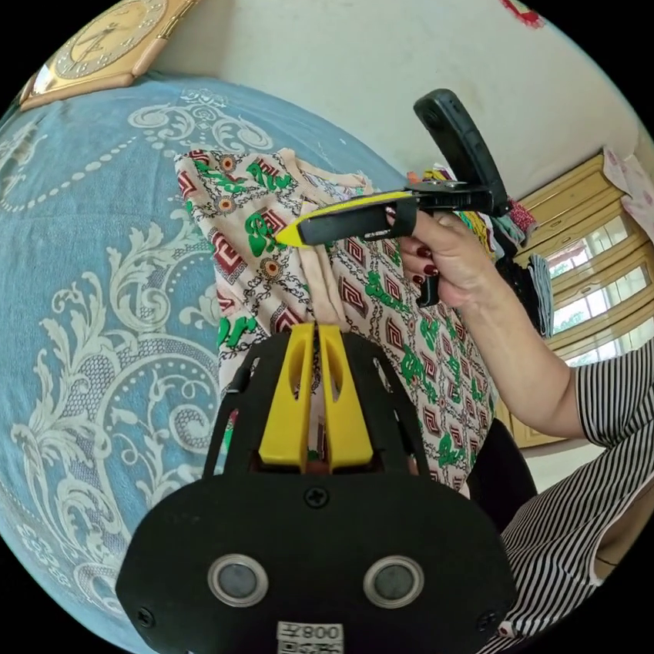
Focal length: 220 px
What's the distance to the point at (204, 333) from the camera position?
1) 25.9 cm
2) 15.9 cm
2) 15.9 cm
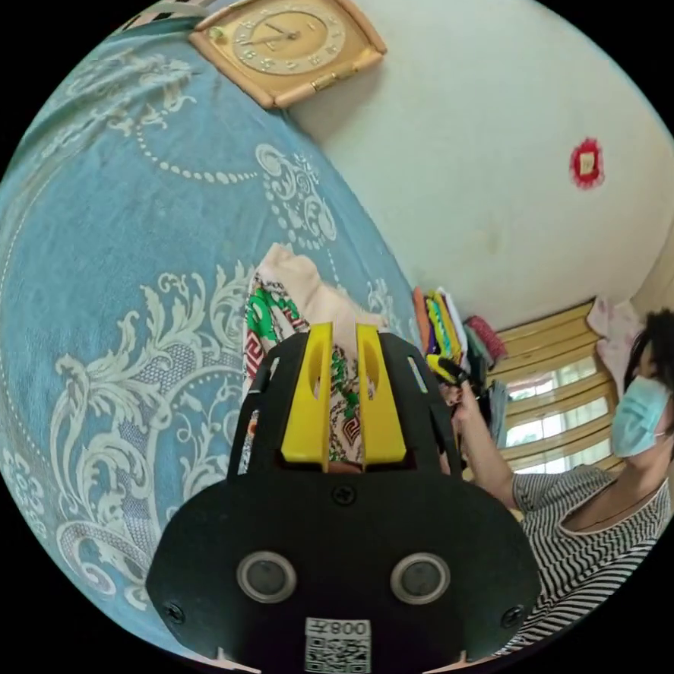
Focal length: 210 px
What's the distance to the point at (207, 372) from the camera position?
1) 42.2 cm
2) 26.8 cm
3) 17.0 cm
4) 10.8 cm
3) 17.0 cm
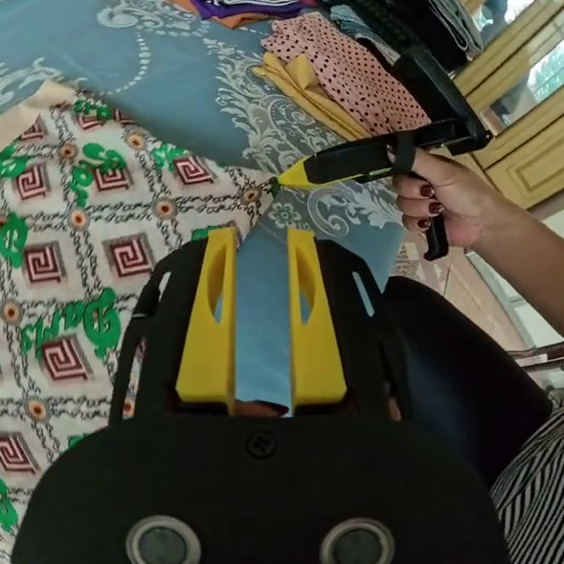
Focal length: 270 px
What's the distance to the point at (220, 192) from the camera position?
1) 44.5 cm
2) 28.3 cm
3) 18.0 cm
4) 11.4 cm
2) 28.3 cm
